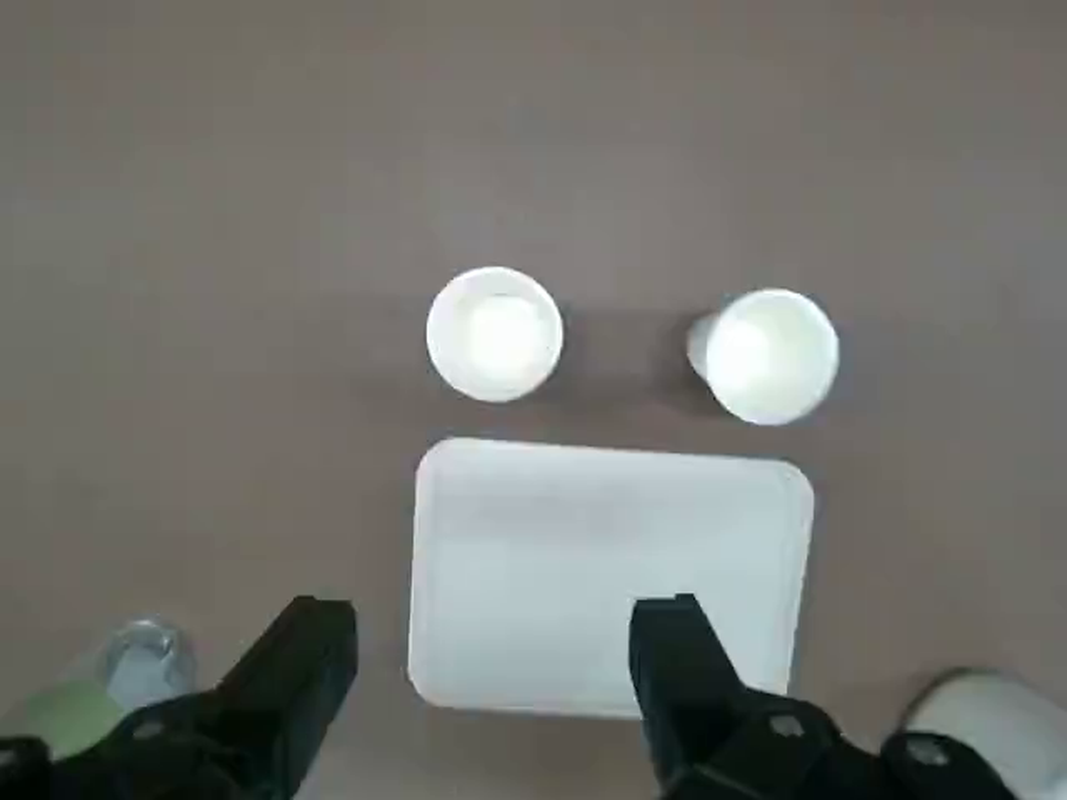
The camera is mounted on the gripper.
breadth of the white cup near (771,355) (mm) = 79
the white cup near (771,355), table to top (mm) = 104
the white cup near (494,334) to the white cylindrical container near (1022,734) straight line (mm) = 460
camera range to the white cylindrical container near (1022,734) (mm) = 446
